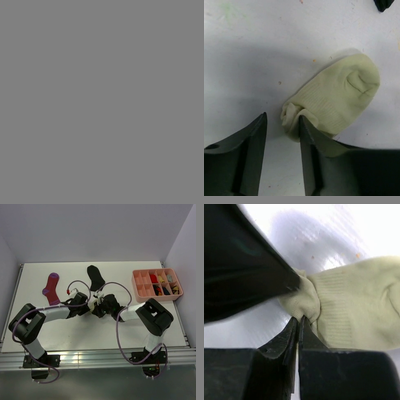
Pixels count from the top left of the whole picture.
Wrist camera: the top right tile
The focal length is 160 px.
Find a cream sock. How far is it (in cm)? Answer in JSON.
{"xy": [335, 98], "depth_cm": 17.7}
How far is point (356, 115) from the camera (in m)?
0.193
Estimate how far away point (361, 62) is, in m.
0.169
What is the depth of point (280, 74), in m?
0.154
